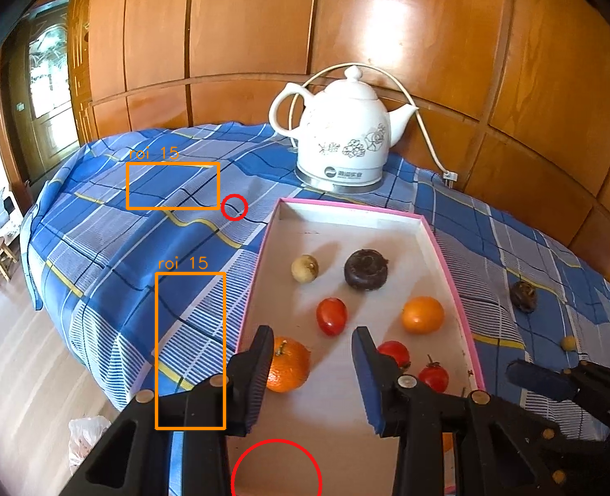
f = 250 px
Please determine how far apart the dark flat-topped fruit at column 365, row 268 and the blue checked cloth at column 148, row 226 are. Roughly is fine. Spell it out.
twenty-six centimetres

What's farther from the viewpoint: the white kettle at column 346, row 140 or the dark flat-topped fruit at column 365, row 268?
the white kettle

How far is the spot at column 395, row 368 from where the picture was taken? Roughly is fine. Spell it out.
eight centimetres

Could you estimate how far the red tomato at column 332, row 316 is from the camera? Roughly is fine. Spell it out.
twenty centimetres

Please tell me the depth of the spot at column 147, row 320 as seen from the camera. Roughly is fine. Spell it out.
eighteen centimetres

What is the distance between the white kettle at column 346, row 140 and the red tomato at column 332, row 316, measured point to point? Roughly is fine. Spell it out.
twenty-five centimetres

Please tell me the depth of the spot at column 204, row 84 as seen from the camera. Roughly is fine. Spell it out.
fifty-seven centimetres

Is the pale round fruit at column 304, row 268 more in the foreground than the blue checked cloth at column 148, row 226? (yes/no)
yes

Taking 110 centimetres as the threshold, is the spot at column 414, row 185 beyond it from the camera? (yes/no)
no

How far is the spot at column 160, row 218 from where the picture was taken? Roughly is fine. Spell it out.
twenty-nine centimetres

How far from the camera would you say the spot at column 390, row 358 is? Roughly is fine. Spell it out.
nine centimetres

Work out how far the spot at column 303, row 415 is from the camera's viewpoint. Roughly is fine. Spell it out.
fifteen centimetres

